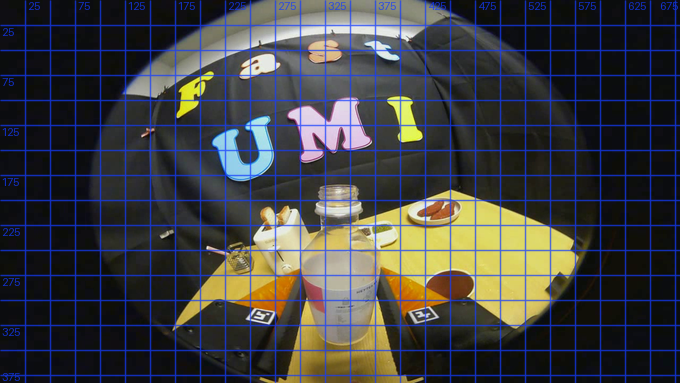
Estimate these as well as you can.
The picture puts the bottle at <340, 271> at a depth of 0.102 m.
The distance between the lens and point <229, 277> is 0.470 m.
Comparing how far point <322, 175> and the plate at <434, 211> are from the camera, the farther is point <322, 175>.
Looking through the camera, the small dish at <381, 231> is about 0.571 m away.
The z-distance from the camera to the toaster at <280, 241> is 0.404 m.
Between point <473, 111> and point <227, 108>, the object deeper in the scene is point <473, 111>.
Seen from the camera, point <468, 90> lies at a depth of 0.620 m.
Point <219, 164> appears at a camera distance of 0.644 m.
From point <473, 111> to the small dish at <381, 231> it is 0.949 m.
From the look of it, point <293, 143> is 0.702 m from the camera.
